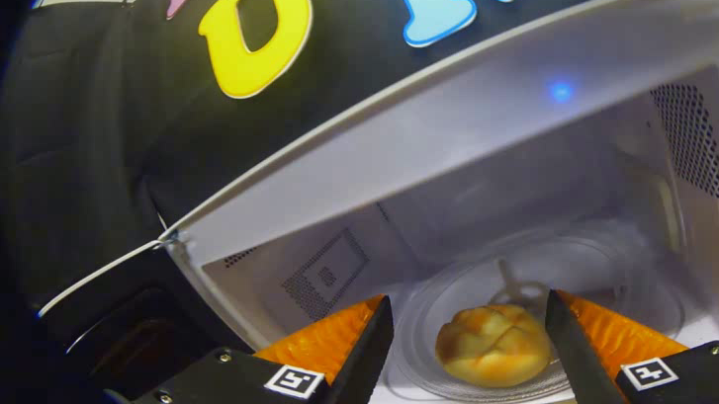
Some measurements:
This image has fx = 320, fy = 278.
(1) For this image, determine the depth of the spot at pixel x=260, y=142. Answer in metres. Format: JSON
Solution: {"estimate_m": 0.559}
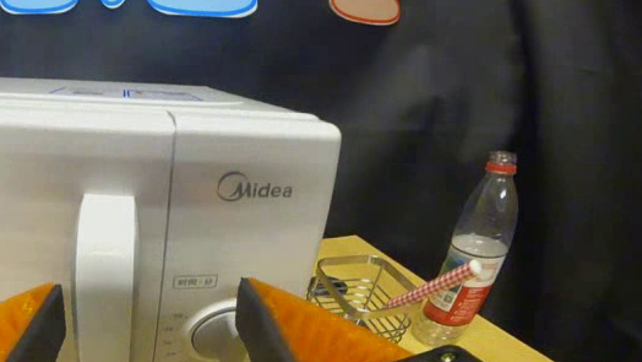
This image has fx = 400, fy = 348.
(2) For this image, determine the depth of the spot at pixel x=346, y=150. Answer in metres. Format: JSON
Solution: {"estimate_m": 0.621}
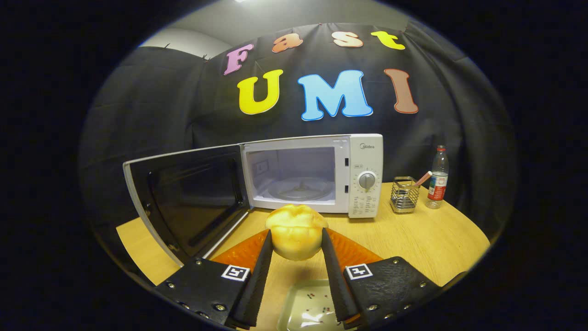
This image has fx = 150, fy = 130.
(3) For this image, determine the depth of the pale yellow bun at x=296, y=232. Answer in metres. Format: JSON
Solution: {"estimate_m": 0.128}
